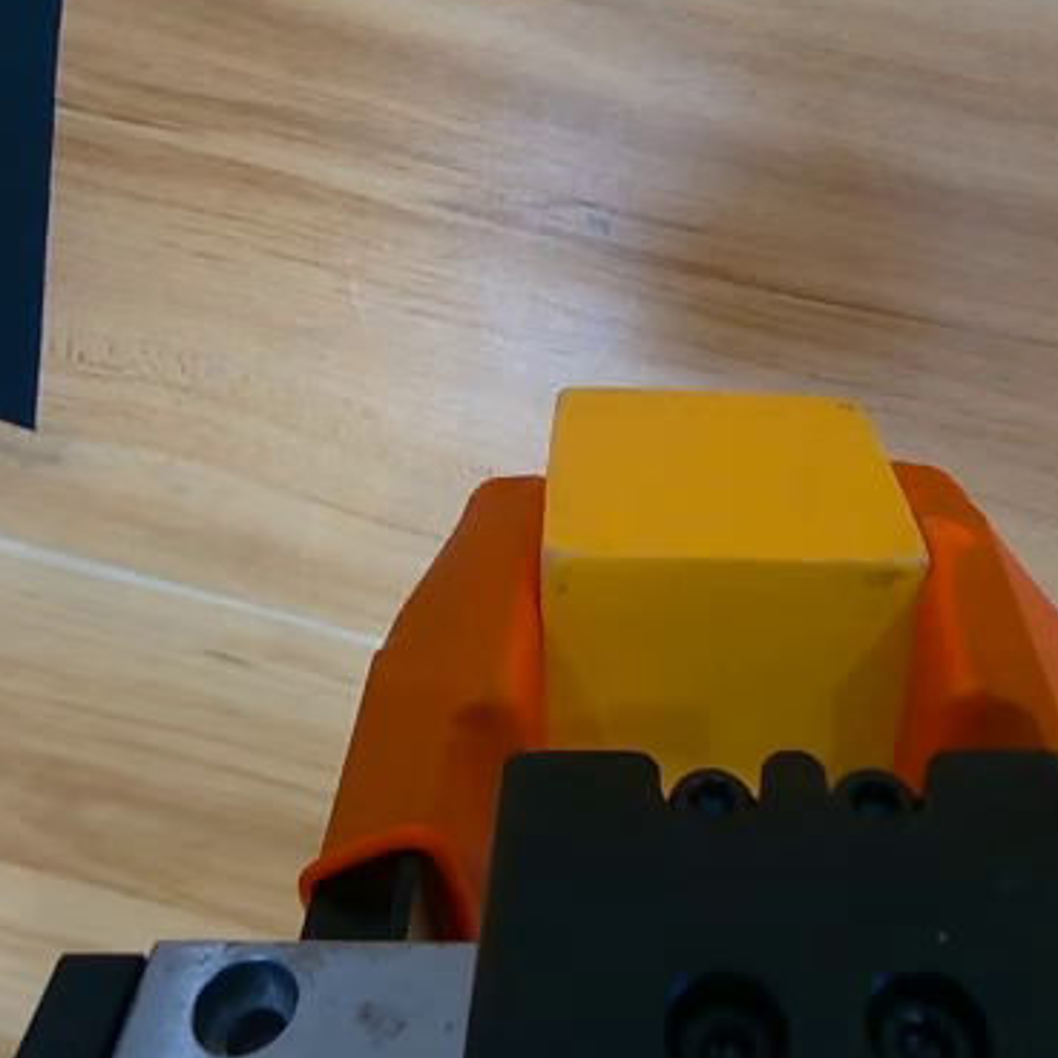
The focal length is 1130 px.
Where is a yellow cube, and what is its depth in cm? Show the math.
Position in the image: (731, 536)
Edges: (541, 584), (914, 597)
Apparent span = √((914 - 541)² + (597 - 584)²) = 373 px
Actual span ≈ 3.8 cm
Depth = focal length · actual span / apparent span = 1130 · 3.8 / 373 = 11.5 cm
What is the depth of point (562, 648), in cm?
11.9
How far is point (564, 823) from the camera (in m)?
0.077
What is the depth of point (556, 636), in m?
0.118
